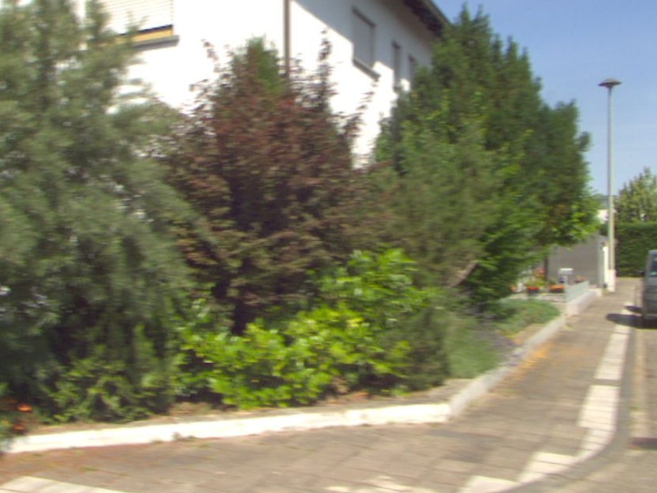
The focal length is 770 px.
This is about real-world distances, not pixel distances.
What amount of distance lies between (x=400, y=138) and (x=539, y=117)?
2208 millimetres

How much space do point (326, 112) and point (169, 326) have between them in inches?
112

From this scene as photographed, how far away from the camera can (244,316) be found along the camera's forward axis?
7.75m

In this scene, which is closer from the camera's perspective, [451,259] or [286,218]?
[286,218]

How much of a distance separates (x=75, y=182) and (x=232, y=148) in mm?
1561

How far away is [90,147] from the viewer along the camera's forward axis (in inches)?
226

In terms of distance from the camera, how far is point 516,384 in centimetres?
1002

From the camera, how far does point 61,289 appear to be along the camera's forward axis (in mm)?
5810

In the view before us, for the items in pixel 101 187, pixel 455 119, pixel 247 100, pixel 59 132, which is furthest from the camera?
pixel 455 119

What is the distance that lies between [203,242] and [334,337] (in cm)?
148

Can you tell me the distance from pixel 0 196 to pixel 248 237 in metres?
2.81

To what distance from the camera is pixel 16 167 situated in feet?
19.6

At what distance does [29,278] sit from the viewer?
17.8ft

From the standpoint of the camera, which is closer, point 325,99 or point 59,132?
point 59,132

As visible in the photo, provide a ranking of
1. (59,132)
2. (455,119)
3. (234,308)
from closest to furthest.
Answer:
(59,132)
(234,308)
(455,119)

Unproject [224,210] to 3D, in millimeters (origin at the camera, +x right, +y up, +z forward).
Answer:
(-992, 329, 7253)

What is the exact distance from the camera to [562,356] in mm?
13019

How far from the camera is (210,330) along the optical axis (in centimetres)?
732

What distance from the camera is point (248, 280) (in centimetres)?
726

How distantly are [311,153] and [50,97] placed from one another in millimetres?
2672

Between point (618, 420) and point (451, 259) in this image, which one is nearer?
point (618, 420)

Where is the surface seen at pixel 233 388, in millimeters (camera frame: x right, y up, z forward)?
(-880, -1258, 7043)

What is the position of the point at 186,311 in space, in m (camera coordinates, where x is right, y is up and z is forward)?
(-1.31, -0.57, 6.99)
